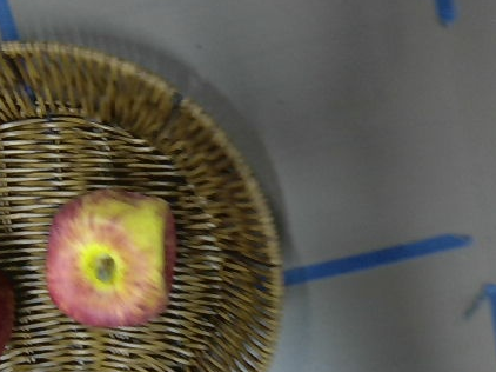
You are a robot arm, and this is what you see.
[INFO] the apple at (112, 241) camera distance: 25.8 cm
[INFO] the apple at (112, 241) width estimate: 6.0 cm
